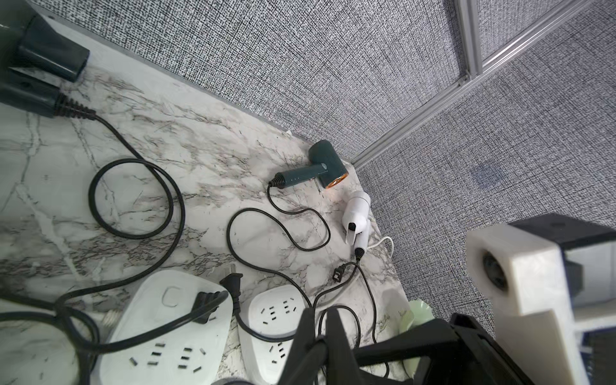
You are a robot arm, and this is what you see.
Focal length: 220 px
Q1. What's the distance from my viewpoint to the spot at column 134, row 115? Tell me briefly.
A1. About 11.6 inches.

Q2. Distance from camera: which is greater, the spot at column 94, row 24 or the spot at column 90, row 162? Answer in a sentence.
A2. The more distant is the spot at column 94, row 24.

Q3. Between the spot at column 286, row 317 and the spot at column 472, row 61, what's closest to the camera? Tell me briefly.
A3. Should be the spot at column 286, row 317.

